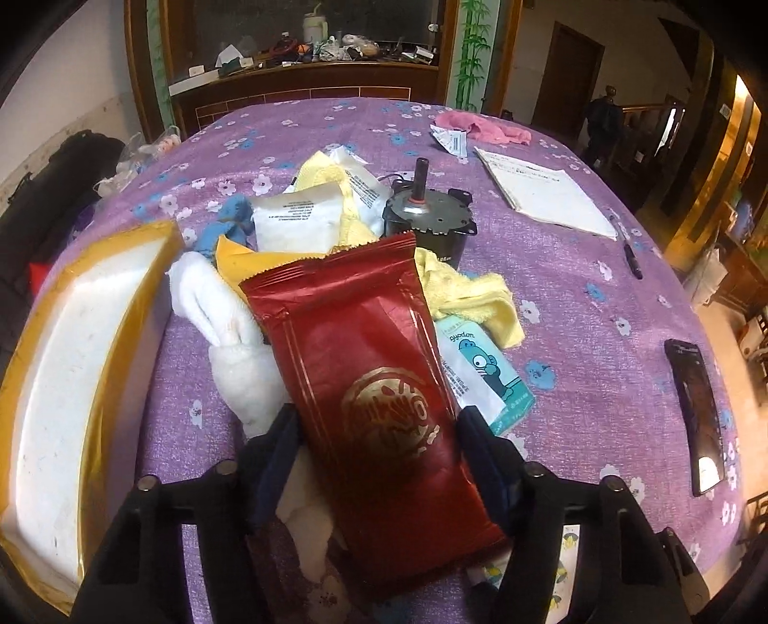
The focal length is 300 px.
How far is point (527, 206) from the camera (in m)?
0.290
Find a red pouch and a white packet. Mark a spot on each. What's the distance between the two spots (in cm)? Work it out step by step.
Red pouch: at (348, 321), depth: about 11.8 cm
White packet: at (300, 222), depth: about 15.7 cm
Offset in the image plane: about 6.7 cm
Depth offset = 15.7 - 11.8 = 3.9 cm
Total distance = sqrt(offset in the image plane^2 + depth offset^2) = sqrt(6.7^2 + 3.9^2) = 7.8 cm
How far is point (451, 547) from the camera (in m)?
0.096
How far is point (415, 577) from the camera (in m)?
0.092
